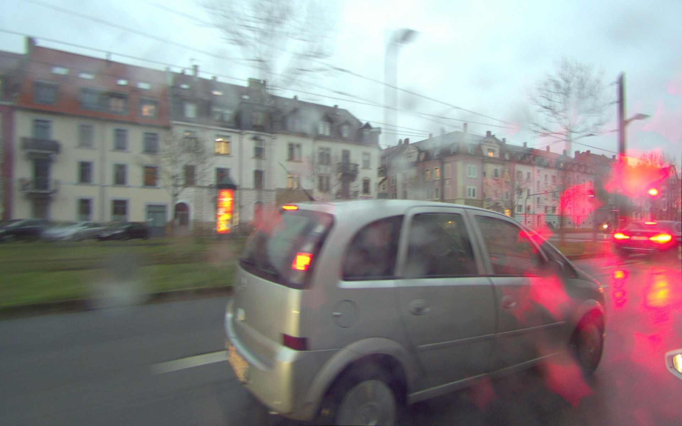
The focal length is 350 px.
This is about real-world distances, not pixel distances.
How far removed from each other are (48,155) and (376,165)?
119ft

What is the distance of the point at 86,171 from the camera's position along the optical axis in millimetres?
32579

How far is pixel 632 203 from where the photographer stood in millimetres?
41841

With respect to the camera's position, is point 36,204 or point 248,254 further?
point 36,204

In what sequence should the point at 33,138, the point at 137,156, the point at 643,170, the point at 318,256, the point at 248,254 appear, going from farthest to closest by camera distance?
the point at 643,170 → the point at 137,156 → the point at 33,138 → the point at 318,256 → the point at 248,254

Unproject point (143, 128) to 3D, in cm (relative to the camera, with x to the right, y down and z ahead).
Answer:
(-1991, -832, 3477)

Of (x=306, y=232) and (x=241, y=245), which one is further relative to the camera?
(x=306, y=232)

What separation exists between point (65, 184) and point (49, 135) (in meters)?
4.27

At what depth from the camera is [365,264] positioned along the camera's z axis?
2343mm

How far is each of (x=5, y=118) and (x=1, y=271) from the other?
2981 cm

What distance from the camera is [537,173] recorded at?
70177 millimetres

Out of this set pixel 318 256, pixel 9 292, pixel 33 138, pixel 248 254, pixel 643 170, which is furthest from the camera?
pixel 643 170

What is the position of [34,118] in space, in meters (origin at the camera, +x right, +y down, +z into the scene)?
(-27.01, -8.19, 30.53)

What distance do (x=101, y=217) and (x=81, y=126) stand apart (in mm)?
8301

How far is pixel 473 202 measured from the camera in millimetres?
60291

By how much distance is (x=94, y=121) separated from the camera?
32726 millimetres

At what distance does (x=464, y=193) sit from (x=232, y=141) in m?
38.5

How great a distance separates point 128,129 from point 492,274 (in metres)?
39.4

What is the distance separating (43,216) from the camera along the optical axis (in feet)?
102

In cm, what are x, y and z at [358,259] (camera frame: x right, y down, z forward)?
(10, 29, 245)

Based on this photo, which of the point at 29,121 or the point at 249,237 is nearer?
the point at 249,237

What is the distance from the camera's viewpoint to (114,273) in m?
7.80

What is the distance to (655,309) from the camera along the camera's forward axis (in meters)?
5.85
